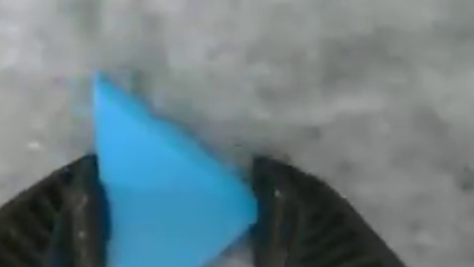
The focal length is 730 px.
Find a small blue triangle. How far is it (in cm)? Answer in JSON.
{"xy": [150, 168], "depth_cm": 12.2}
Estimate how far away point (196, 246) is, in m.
0.126
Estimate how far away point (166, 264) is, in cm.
12.7
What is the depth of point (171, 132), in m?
0.122
